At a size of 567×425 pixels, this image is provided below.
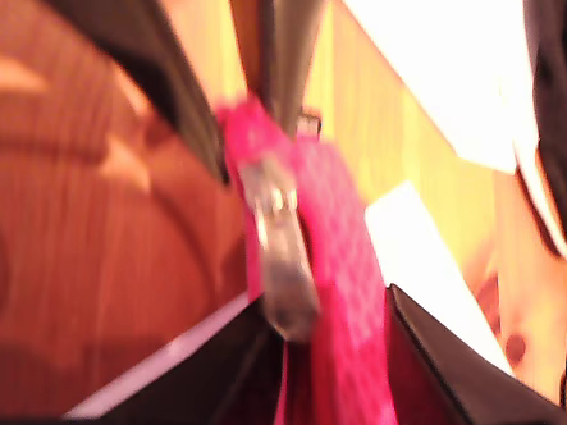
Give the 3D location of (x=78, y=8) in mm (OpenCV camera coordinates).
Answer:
(-30, -30, 87)

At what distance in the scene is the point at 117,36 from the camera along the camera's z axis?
3.62 inches

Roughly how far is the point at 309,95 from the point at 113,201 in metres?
0.094

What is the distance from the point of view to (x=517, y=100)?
300mm

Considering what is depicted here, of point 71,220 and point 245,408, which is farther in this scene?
point 71,220

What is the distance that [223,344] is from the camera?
4.02 inches

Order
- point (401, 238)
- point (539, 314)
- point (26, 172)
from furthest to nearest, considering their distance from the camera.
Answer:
point (539, 314) → point (401, 238) → point (26, 172)

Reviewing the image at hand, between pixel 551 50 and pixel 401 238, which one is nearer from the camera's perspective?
pixel 401 238

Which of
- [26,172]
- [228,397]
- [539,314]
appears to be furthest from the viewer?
[539,314]

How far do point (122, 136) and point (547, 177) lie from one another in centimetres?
21.9

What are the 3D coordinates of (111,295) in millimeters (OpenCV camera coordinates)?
(-60, 29, 212)

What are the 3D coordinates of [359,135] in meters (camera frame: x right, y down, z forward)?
(0.034, -0.035, 0.260)

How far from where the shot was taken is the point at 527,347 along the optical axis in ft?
0.949

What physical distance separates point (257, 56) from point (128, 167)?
0.119 metres

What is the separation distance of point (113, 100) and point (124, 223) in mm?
46

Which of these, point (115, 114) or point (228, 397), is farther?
point (115, 114)

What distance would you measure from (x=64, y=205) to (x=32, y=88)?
1.65 inches

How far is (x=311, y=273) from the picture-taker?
0.110m

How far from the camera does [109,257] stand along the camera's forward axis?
0.212m

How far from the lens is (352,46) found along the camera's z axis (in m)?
0.263

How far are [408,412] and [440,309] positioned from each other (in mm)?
170

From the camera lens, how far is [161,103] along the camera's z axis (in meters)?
0.104

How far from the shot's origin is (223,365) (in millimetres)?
95
